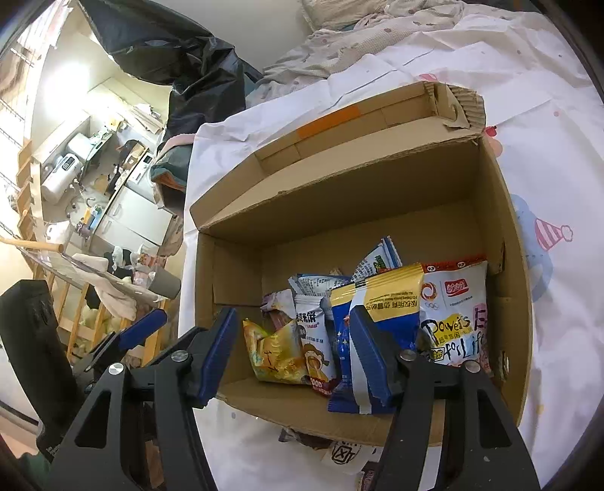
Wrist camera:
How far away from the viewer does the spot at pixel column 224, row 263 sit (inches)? Roughly 10.6 inches
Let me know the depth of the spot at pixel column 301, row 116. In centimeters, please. Roughly 48.5 centimeters
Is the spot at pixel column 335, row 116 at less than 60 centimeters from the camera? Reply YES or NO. YES
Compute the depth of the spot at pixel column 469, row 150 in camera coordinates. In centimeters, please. Roughly 10.8 centimeters
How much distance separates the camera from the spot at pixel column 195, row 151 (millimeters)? Roughly 520 millimeters
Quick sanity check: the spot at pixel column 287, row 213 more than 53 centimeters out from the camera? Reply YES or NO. NO
